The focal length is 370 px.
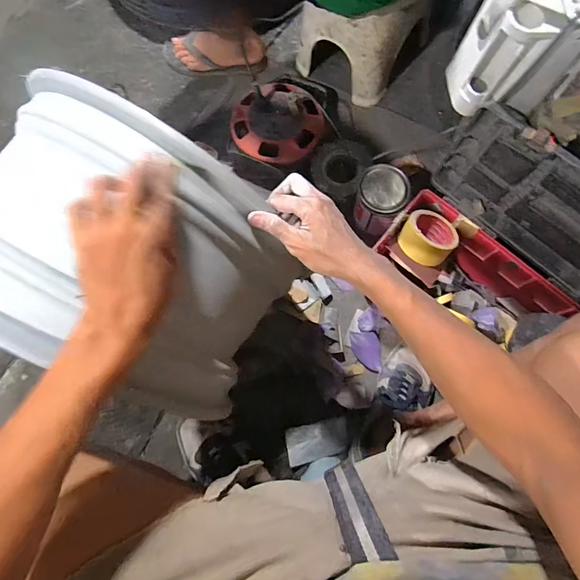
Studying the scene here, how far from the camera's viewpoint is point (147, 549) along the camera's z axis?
15.09 inches

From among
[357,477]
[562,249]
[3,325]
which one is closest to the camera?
[3,325]

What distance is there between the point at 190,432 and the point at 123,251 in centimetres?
46.7

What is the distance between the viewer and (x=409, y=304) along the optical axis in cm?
35.5

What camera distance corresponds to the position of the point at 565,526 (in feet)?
0.857

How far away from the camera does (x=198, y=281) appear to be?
0.410 metres

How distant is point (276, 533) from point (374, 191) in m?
0.524

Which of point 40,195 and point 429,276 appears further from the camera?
point 429,276

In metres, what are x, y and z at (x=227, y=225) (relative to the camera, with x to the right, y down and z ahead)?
(-0.066, -0.074, 0.404)

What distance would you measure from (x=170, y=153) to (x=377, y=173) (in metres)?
0.404

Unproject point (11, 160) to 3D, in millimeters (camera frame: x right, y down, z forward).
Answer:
(-323, -156, 444)

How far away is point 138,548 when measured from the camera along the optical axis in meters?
0.383

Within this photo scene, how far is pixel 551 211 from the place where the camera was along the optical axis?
51.5 centimetres

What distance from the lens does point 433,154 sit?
0.800 meters

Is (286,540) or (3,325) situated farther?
(286,540)

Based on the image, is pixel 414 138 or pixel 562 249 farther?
pixel 414 138

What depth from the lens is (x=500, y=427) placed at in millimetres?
311

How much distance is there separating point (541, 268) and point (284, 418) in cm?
54.0

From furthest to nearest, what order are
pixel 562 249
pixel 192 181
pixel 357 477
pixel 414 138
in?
pixel 414 138 > pixel 562 249 > pixel 357 477 > pixel 192 181

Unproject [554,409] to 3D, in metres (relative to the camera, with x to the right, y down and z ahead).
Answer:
(0.217, 0.096, 0.295)

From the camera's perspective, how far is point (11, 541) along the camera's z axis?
26.5cm

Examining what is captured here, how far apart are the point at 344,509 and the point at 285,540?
0.063m

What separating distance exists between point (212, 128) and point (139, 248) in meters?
0.795
